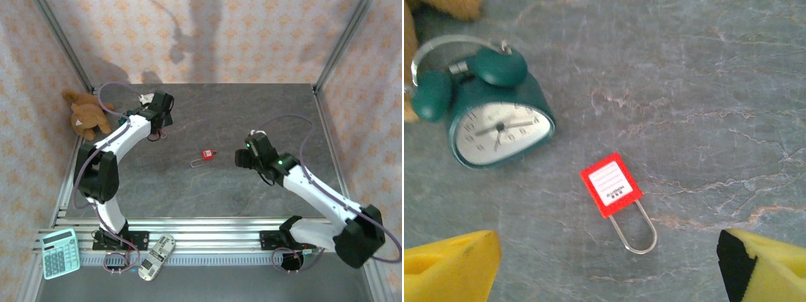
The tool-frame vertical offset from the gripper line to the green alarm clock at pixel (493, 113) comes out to 1.5 centimeters up.
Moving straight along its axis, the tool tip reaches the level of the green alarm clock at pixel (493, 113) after 11.5 centimeters.
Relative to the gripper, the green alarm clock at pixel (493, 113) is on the left.
